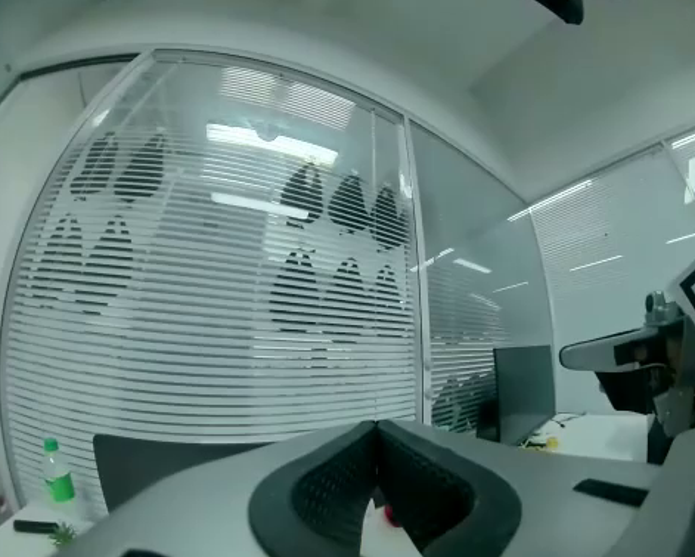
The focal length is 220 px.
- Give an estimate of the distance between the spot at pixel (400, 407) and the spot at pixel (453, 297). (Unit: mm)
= 460
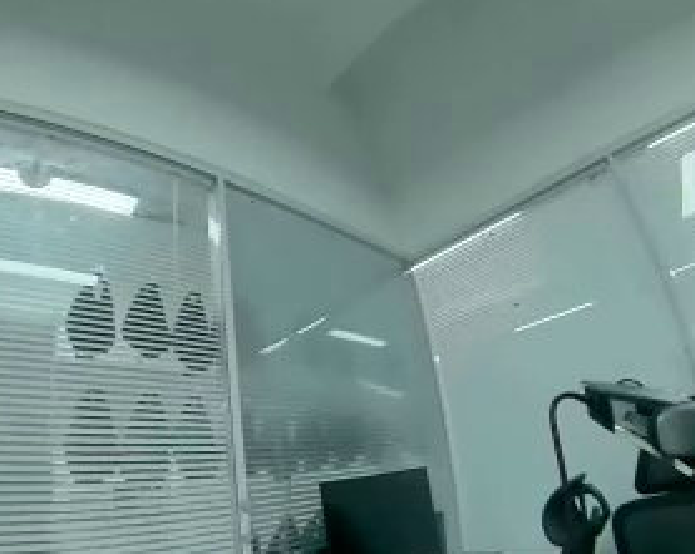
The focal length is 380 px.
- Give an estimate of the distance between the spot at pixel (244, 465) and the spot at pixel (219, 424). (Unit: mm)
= 141
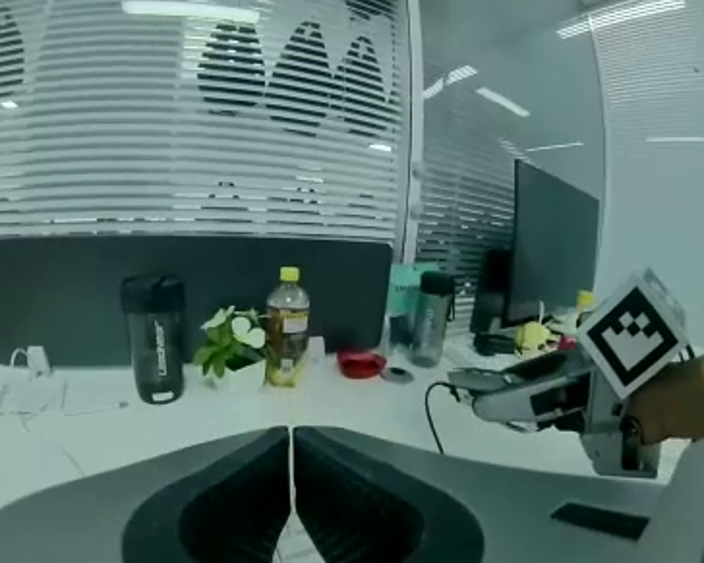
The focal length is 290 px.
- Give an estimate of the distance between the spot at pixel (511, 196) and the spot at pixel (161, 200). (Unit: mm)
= 943
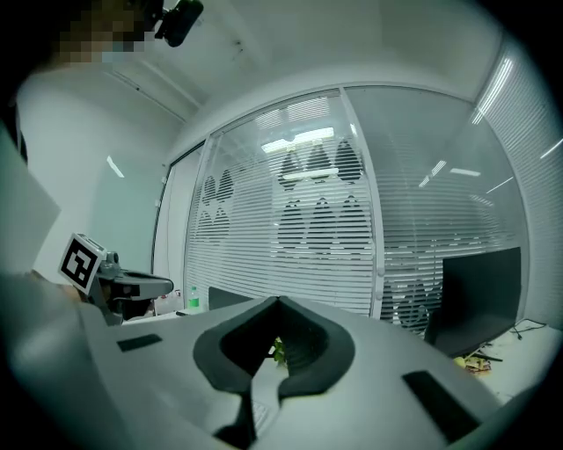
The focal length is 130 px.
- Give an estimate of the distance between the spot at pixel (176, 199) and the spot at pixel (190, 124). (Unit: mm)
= 1164
